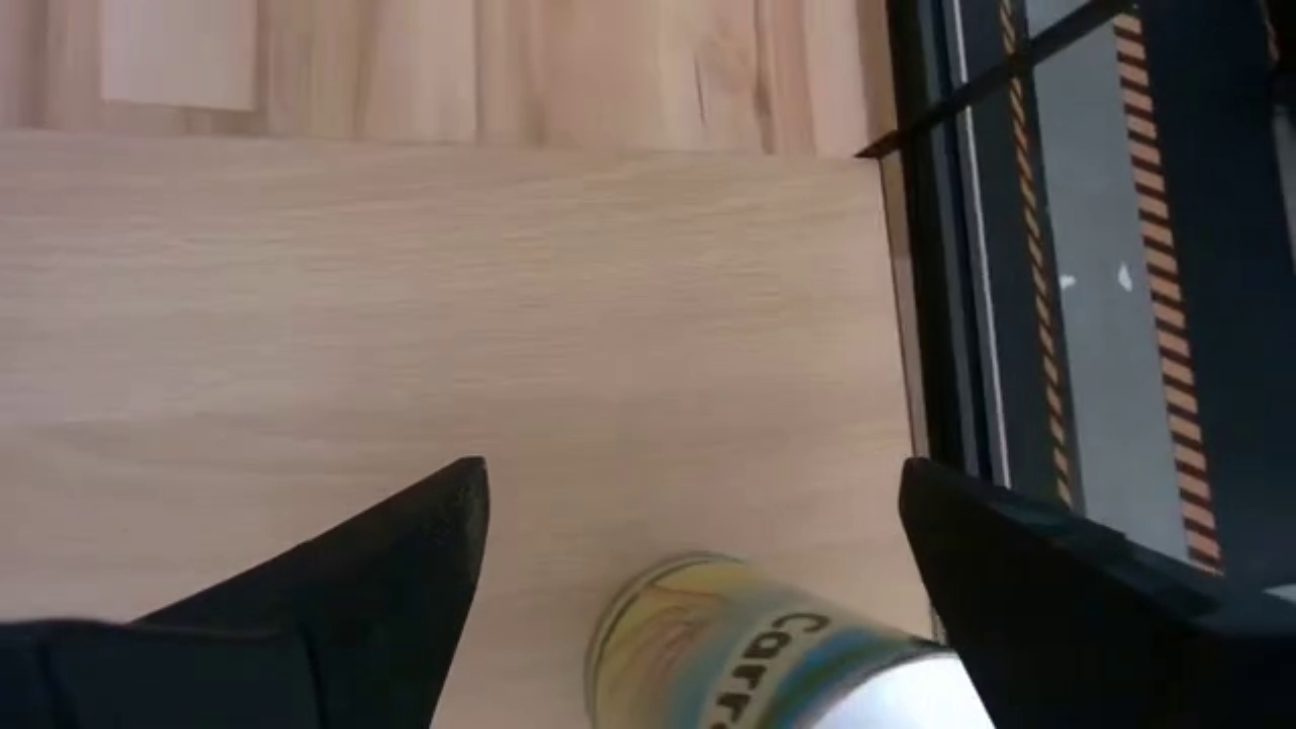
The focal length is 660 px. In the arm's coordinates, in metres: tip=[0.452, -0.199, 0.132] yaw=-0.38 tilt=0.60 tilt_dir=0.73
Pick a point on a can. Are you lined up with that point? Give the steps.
Can: pixel (725, 651)
Spot straight below the gripper: (591, 480)
Offset right in the image ~ 0.016 m
Offset up in the image ~ -0.035 m
Image right, in the arm's axes = (cos(yaw), sin(yaw)) = (cos(-0.38), sin(-0.38)) = (0.929, -0.371)
Image up, in the arm's axes = (-sin(yaw), cos(yaw)) = (0.371, 0.929)
Move = offset right * image right + offset up * image up = 0.016 * (0.929, -0.371) + (-0.035) * (0.371, 0.929) = (0.002, -0.038) m
Target = tip + move = (0.452, -0.199) + (0.002, -0.038) = (0.454, -0.237) m
Distance to move = sqrt(0.002**2 + (-0.038)**2) = 0.038 m
Lined up (within 0.02 m)? 0.038 >= 0.02, so no
